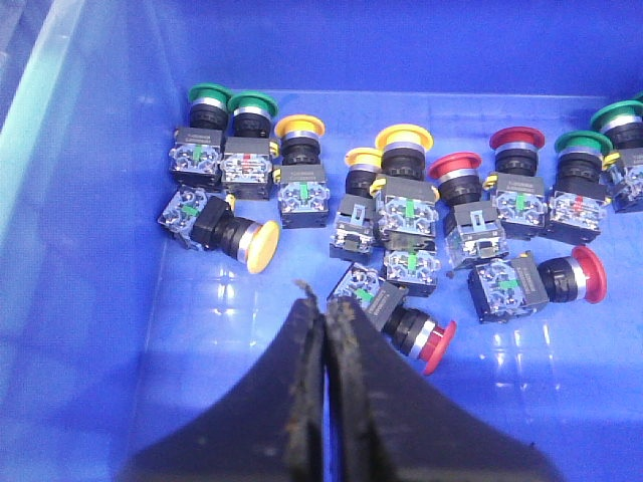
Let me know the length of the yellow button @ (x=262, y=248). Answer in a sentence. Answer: I'd guess 3.7 cm.
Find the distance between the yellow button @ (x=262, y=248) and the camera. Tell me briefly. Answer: 33.0 cm from the camera.
